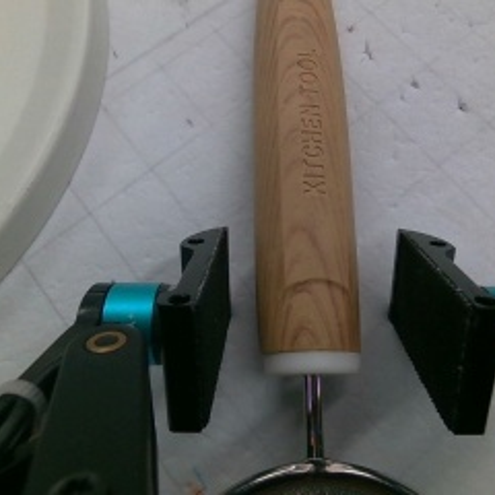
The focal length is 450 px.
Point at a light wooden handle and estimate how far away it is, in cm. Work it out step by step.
Pixel: (304, 186)
Edges: (256, 188), (351, 185)
Size in the image = sqrt((351 - 256)^2 + (188 - 185)^2) = 95 px
Actual size: about 1.9 cm
Depth = focal length * actual size / size in the image = 450 * 1.9 / 95 = 9.0 cm
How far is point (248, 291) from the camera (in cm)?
10.4
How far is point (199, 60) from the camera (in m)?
0.128
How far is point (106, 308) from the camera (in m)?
0.074
